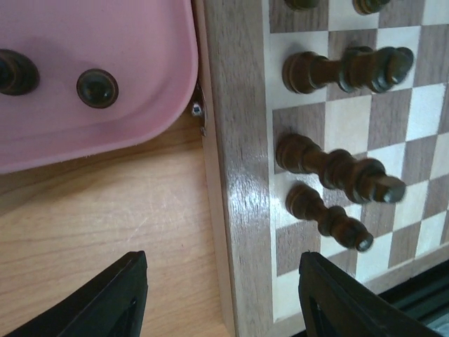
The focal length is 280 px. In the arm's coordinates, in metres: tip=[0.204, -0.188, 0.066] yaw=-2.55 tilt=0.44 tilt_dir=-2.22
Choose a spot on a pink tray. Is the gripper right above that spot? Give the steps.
Pink tray: at (141, 40)
Where the gripper would land: (180, 206)
Error right in the picture ≈ -0.014 m
Error up in the picture ≈ 0.079 m
Picture right, in the arm's axes = (cos(yaw), sin(yaw)) = (cos(-2.55), sin(-2.55)) = (-0.830, -0.558)
Picture up, in the arm's axes = (-sin(yaw), cos(yaw)) = (0.558, -0.830)
Move = error right × picture right + error up × picture up = -0.014 × (-0.830, -0.558) + 0.079 × (0.558, -0.830) = (0.056, -0.058) m
Target = tip + move = (0.204, -0.188) + (0.056, -0.058) = (0.260, -0.246) m
Distance to move = √(0.056² + (-0.058)²) = 0.081 m
Lined up (within 0.02 m)? 0.081 ≥ 0.02, so no
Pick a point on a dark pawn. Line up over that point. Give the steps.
Dark pawn: at (304, 203)
Where the gripper would land: (180, 206)
Error right in the picture ≈ 0.051 m
Error up in the picture ≈ 0.007 m
Picture right, in the arm's axes = (cos(yaw), sin(yaw)) = (cos(-2.55), sin(-2.55)) = (-0.830, -0.558)
Picture up, in the arm's axes = (-sin(yaw), cos(yaw)) = (0.558, -0.830)
Move = error right × picture right + error up × picture up = 0.051 × (-0.830, -0.558) + 0.007 × (0.558, -0.830) = (-0.038, -0.034) m
Target = tip + move = (0.204, -0.188) + (-0.038, -0.034) = (0.166, -0.222) m
Distance to move = √((-0.038)² + (-0.034)²) = 0.051 m
Lined up already (within 0.02 m)? 0.051 ≥ 0.02, so no
